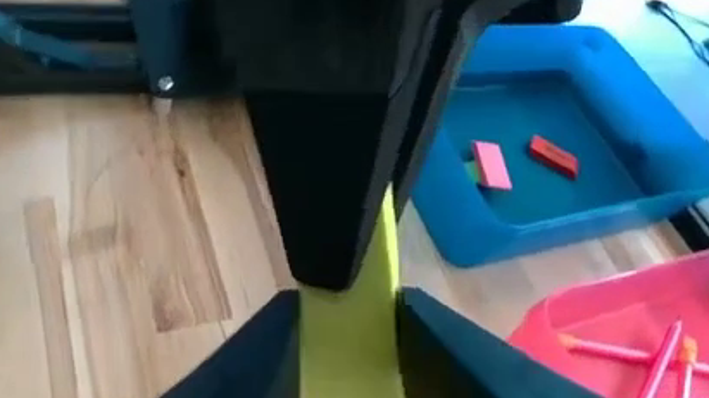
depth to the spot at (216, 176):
0.375 metres.
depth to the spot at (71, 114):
0.361 metres.
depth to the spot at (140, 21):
0.397 metres.
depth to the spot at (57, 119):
0.355 metres.
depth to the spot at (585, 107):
0.569 metres.
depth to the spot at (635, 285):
0.402 metres.
